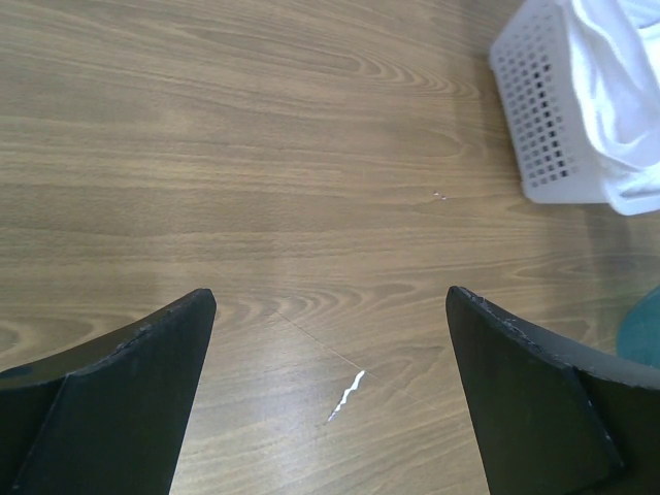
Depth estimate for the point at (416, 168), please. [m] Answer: ~0.387 metres
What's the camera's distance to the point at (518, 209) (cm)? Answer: ~45.3 centimetres
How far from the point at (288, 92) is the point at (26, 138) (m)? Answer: ~0.185 metres
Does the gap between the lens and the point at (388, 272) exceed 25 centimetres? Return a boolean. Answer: True
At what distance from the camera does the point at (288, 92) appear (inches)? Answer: ~13.1 inches
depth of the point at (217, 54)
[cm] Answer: ~30.6 centimetres
